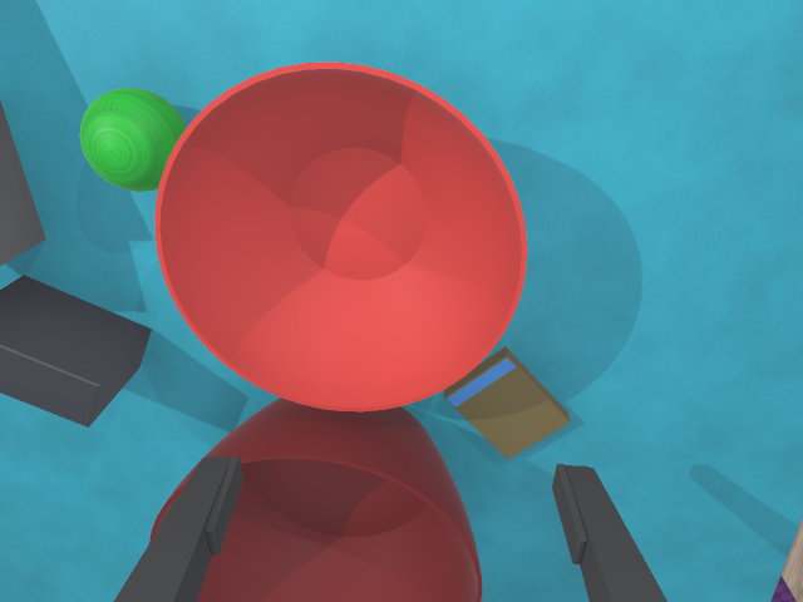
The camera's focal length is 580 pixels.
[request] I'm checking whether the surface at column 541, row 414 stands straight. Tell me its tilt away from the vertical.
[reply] 90°.
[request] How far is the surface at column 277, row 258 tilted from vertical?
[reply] 45°.
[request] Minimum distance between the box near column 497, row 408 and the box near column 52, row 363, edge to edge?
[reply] 0.163 m.
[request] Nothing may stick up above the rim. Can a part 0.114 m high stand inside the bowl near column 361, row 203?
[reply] Nope.
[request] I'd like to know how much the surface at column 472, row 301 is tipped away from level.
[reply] 56°.
